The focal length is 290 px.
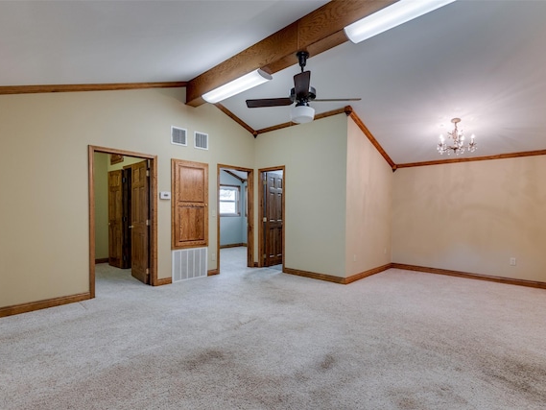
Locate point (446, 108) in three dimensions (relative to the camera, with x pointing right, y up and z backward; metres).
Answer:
(2.52, 1.41, -4.31)

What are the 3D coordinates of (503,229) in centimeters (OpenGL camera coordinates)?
(416, -45, -537)

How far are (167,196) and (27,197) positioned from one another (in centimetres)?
183

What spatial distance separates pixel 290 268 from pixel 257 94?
10.6ft

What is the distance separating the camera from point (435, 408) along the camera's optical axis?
1943 millimetres

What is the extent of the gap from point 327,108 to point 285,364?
4.03 metres

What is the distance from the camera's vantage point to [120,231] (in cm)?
602

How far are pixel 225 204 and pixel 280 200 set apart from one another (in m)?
3.30

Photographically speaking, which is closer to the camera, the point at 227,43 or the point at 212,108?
the point at 227,43

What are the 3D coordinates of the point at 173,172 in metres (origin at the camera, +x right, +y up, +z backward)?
(-1.69, 0.55, -4.98)

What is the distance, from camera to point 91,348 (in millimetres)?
2673

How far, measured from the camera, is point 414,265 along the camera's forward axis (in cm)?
636

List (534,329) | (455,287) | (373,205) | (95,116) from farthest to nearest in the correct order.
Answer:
(373,205), (455,287), (95,116), (534,329)

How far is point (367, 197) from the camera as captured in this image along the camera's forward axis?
18.5ft

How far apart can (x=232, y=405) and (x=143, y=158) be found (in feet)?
13.3

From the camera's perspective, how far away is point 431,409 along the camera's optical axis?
76.0 inches

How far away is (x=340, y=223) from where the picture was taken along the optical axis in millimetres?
5037

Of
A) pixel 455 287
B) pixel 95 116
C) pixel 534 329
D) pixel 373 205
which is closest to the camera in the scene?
pixel 534 329

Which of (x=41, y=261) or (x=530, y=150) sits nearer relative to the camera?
(x=41, y=261)

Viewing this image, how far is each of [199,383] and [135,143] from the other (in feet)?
11.9

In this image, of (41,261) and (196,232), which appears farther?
(196,232)

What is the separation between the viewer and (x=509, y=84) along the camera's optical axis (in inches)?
145

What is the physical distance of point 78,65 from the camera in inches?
129
